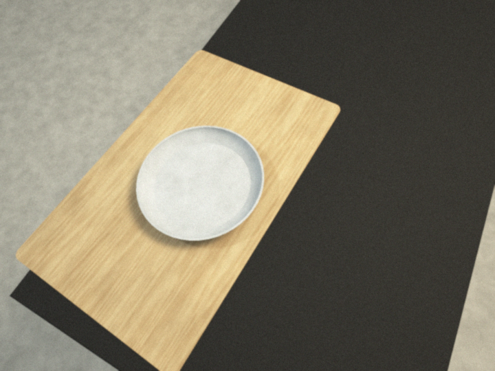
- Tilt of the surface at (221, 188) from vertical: 90°
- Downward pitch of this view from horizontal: 63°
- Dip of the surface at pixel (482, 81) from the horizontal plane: 0°
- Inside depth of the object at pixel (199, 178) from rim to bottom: 18 millimeters
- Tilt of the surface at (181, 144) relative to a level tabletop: 35°
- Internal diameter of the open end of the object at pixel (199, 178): 178 millimeters
